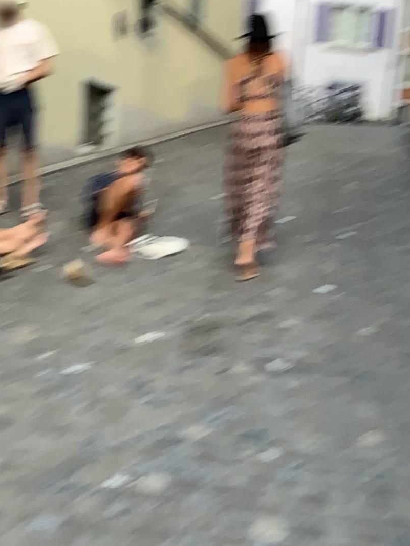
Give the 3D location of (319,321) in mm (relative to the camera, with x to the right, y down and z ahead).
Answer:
(643, 275, 4592)

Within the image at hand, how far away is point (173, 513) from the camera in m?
2.39

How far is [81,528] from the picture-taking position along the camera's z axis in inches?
89.6

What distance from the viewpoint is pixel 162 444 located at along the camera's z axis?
113 inches

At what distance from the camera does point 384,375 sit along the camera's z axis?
3.82 metres

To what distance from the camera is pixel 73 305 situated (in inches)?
168

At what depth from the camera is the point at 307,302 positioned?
494cm

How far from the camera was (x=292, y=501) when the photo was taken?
2.55 m

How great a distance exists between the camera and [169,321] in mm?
4242

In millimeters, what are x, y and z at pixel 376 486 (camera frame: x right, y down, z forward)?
(579, 720, 2719)

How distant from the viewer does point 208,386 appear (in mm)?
3443
